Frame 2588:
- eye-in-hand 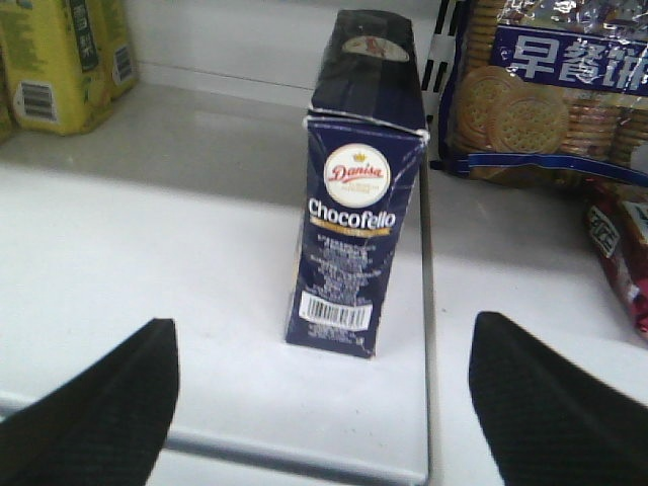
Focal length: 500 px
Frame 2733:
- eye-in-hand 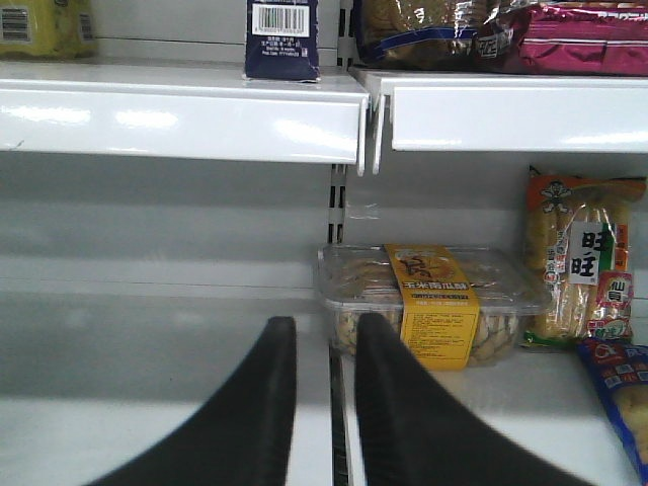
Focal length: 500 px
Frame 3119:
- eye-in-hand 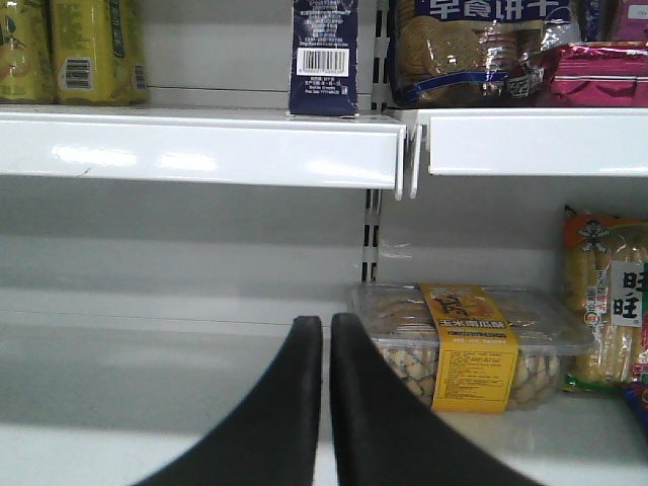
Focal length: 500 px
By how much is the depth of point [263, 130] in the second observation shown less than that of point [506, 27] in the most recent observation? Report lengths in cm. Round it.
24
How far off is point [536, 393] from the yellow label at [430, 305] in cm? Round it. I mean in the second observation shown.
14
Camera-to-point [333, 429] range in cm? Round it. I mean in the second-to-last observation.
45
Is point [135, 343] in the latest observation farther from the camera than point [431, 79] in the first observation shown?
Yes.
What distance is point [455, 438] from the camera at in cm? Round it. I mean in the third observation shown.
7
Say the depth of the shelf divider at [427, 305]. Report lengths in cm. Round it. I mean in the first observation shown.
28
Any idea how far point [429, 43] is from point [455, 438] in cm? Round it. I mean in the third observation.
46
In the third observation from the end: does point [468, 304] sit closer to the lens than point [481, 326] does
No.
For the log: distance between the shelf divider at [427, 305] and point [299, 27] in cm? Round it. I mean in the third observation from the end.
29
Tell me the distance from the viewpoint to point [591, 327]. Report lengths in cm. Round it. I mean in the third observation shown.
55
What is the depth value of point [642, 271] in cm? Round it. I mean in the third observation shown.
55
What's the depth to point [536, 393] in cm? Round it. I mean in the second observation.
50
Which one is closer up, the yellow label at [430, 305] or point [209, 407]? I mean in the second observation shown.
point [209, 407]
